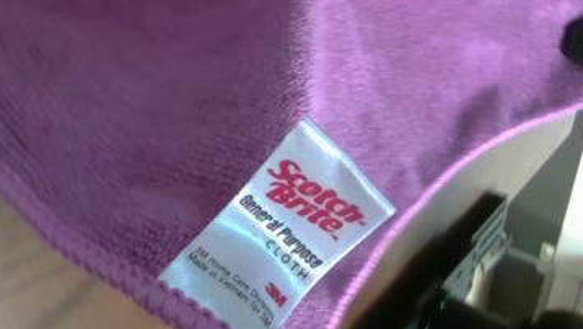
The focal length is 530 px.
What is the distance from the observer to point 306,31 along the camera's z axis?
0.178m

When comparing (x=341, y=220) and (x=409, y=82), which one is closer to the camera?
(x=341, y=220)

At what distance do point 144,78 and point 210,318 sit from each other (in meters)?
0.097

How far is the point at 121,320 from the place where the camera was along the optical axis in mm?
232

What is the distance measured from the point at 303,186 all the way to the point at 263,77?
0.228 ft

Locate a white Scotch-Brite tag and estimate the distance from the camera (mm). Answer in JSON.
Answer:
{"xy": [277, 227], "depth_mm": 97}

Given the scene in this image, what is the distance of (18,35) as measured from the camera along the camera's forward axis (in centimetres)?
14.6

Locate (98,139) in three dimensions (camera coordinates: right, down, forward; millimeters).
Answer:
(-52, -7, 137)

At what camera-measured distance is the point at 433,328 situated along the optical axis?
0.485 metres

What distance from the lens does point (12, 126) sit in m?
0.130

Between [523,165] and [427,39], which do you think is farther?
[523,165]

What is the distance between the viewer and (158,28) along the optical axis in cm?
17.6

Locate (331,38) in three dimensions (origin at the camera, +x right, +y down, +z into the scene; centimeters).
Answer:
(1.3, -4.4, 18.7)

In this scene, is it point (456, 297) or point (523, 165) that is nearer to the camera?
point (456, 297)

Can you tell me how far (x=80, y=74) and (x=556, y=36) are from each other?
0.209m

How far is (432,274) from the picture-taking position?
51.1cm

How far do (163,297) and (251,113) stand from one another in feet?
0.265

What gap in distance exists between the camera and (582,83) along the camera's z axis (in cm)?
24.8
